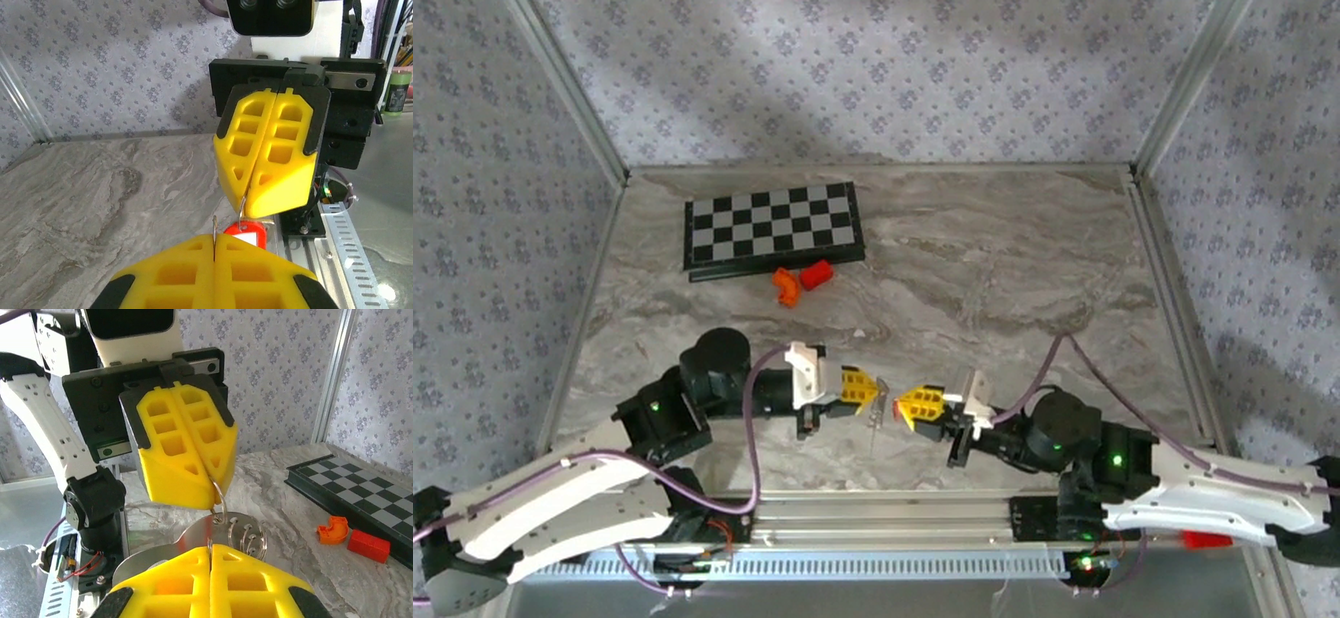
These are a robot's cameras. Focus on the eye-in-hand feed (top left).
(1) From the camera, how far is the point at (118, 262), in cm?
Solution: around 42.2 centimeters
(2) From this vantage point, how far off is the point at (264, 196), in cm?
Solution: around 11.0 centimeters
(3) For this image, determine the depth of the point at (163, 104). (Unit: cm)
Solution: around 76.3 centimeters
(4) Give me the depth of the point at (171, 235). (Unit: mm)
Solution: around 455 millimeters
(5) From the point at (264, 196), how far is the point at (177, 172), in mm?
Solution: around 495 millimeters
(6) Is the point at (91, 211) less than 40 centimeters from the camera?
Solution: no
